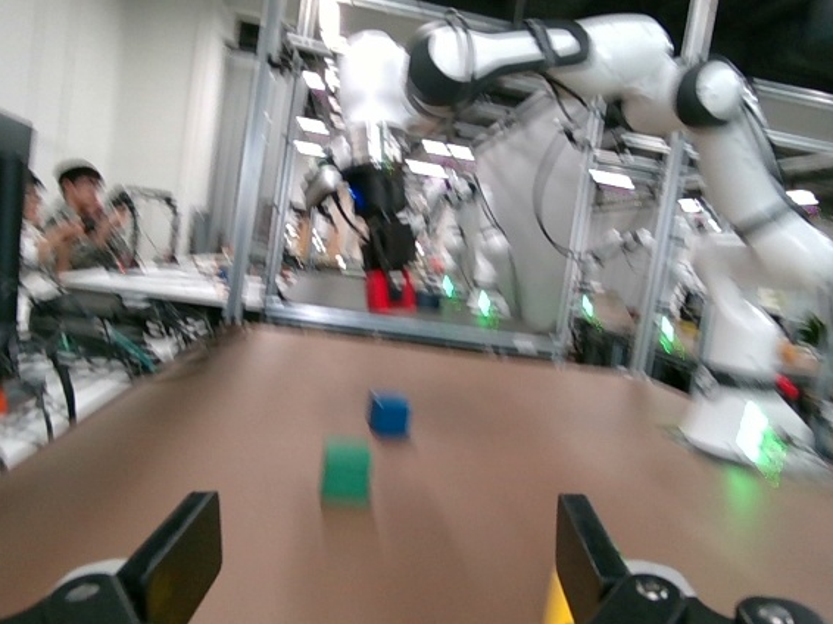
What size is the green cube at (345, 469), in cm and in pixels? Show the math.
Real size ≈ 6.5 cm
Edges: (344, 502), (347, 440)
Size in pixels = √((347 − 344)² + (502 − 440)²) = 62 px
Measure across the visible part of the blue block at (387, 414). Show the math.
Real size ≈ 5.9 cm
Edges: (368, 413), (408, 417)
Size in pixels = √((408 − 368)² + (417 − 413)²) = 40 px
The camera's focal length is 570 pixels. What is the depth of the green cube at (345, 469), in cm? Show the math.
Distance = focal length × real size ÷ size in pixels = 570 × 6.5 ÷ 62 = 59.8 cm
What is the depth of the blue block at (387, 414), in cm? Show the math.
Distance = focal length × real size ÷ size in pixels = 570 × 5.9 ÷ 40 = 84.1 cm
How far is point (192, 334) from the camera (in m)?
1.322
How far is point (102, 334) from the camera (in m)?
1.022
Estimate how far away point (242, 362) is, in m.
1.140
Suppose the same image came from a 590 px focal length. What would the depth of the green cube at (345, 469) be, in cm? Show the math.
Distance = focal length × real size ÷ size in pixels = 590 × 6.5 ÷ 62 = 61.9 cm
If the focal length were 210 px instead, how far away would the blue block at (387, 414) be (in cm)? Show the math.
Distance = focal length × real size ÷ size in pixels = 210 × 5.9 ÷ 40 = 31.0 cm
